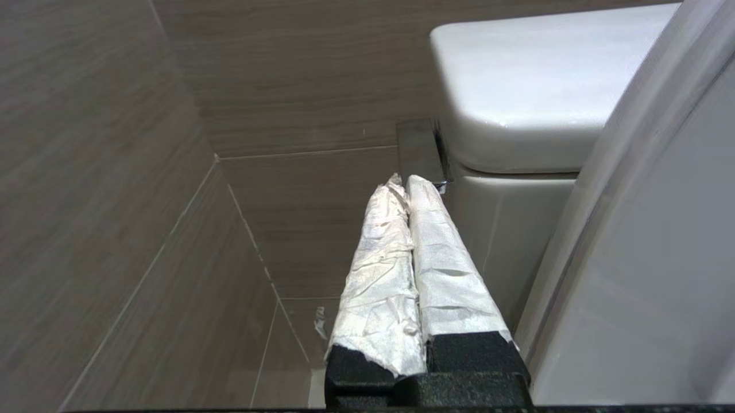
What's the depth to pixel (37,78)?
about 25.0 cm
If I'm looking through this camera, how far away is pixel (473,207)?
about 20.8 cm
Which one is closer to the lens, the tank seen at (517,85) or pixel (301,341), in this image?
the tank seen at (517,85)
